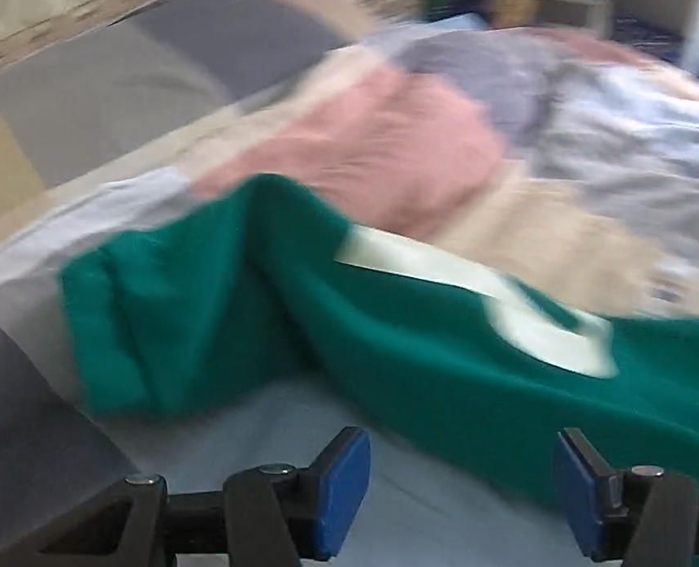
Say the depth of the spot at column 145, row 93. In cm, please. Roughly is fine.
roughly 49 cm
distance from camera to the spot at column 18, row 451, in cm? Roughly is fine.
roughly 30 cm
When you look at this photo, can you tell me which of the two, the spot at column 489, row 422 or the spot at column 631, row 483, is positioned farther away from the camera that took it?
the spot at column 489, row 422
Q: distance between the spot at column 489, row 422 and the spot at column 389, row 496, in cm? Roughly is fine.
roughly 7 cm
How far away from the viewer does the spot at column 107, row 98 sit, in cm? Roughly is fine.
roughly 47 cm
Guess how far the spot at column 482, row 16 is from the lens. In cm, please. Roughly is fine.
roughly 107 cm
